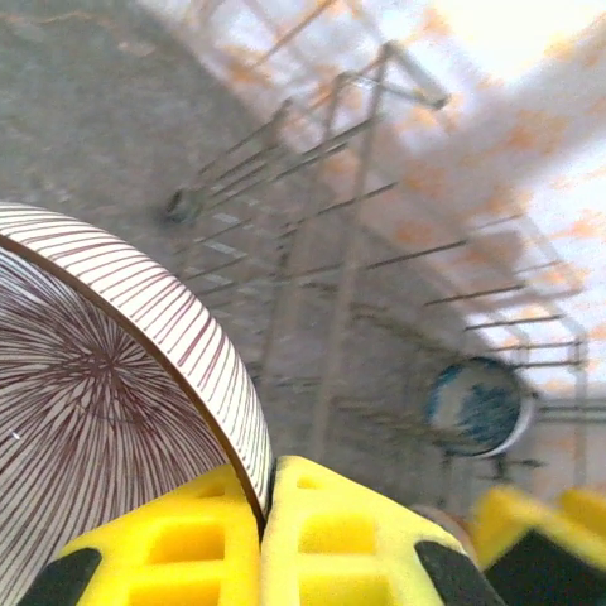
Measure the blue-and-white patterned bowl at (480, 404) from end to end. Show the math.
Physical size ≈ 11.3 cm
Edge pixels: (427, 407), (533, 407)
Size in pixels = 533 − 427 = 106 px
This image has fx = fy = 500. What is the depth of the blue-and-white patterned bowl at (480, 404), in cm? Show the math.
Distance from the camera = focal length × physical size ÷ size in pixels = 500 × 11.3 ÷ 106 = 53.3 cm
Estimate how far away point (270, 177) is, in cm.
54.5
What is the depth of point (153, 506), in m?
0.074
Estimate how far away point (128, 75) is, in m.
0.456
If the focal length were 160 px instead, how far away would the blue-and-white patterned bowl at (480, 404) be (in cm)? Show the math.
Distance from the camera = focal length × physical size ÷ size in pixels = 160 × 11.3 ÷ 106 = 17.1 cm
